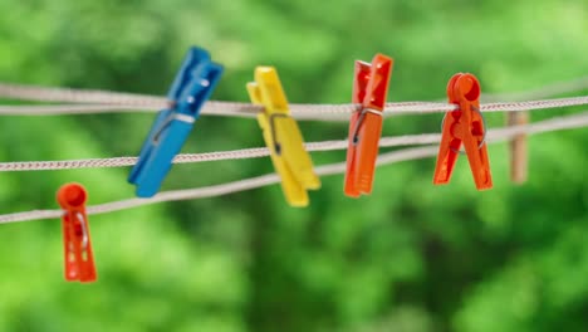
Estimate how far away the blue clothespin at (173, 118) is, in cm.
103.2
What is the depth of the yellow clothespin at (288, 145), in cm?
104.3
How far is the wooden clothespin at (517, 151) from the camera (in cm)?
159.4
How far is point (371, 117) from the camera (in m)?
1.075
